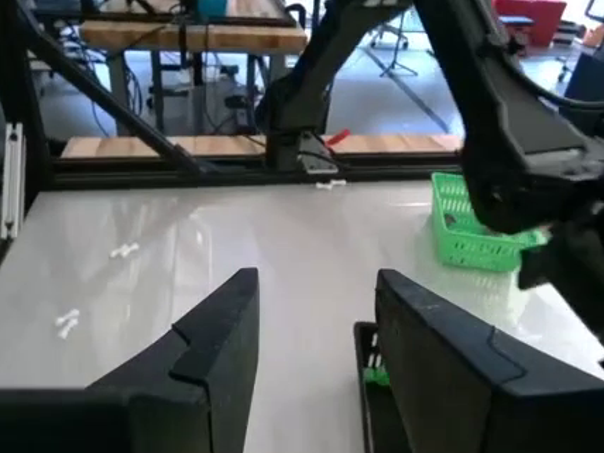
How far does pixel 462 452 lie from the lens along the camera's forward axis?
2.79 inches

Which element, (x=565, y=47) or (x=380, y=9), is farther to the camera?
(x=565, y=47)

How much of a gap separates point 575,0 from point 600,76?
160.9 cm

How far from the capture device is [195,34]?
1497 millimetres

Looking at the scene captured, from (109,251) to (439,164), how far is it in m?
0.553

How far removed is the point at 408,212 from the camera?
68.2cm

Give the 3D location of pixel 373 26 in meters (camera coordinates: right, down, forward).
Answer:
(0.072, -0.204, 0.464)

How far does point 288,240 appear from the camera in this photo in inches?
23.52

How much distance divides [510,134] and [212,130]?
232.0cm

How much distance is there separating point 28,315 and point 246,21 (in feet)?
4.818

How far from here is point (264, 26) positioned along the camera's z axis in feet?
5.422

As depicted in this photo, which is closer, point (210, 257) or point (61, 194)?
point (210, 257)

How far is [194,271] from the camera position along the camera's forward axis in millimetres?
531

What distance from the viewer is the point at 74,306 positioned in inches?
18.45

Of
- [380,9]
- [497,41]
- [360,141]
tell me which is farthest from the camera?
[360,141]

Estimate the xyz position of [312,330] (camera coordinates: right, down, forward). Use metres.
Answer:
(0.010, 0.107, 0.475)

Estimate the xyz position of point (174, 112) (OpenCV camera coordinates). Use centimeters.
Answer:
(-77.4, -69.3, 273.3)

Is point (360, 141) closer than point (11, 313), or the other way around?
point (11, 313)

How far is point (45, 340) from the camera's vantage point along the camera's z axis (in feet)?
1.412

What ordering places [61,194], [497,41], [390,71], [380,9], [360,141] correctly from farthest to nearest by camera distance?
[390,71]
[360,141]
[61,194]
[380,9]
[497,41]

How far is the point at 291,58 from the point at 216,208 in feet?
3.879

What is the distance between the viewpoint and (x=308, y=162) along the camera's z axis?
72.5 cm

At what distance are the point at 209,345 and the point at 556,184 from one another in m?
0.251
